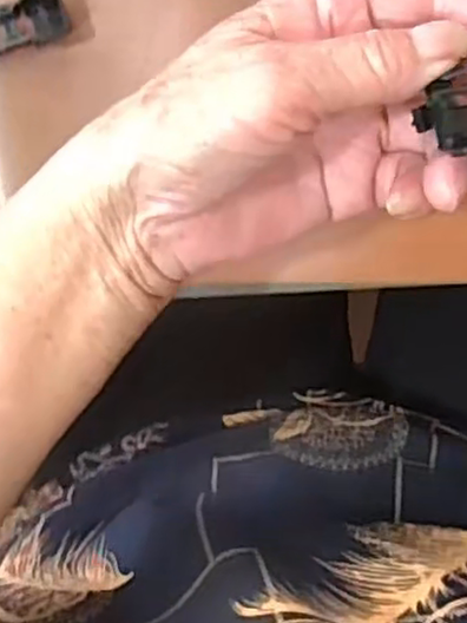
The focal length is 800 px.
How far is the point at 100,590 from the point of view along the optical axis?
347 millimetres

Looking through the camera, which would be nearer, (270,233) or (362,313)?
(270,233)

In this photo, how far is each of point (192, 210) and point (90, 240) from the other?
1.30 inches

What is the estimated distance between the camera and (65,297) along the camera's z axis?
0.810 ft

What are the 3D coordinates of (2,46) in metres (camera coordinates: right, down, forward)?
(-0.092, -0.106, 0.317)

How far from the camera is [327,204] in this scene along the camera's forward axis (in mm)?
261

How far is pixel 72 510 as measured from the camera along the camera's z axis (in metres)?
0.40

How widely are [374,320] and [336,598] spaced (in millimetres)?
256

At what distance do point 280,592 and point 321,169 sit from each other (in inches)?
5.85

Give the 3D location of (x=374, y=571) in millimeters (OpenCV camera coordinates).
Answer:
(54, 99, 310)

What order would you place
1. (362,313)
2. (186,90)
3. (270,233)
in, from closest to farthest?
1. (186,90)
2. (270,233)
3. (362,313)

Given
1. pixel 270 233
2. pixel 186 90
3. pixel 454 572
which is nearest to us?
pixel 186 90

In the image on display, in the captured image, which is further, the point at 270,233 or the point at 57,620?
the point at 57,620

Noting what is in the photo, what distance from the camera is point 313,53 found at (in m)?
0.21

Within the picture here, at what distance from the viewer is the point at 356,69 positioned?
214 mm

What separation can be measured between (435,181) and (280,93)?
0.05 m

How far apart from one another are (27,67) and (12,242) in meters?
0.12

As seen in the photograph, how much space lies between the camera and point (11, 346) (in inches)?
9.73

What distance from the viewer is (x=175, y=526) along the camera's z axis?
0.36m

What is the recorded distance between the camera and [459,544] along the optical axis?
0.33 metres

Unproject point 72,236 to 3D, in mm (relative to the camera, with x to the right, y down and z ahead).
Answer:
(-48, -23, 241)

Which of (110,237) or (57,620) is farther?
(57,620)

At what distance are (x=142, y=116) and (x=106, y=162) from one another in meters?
0.02
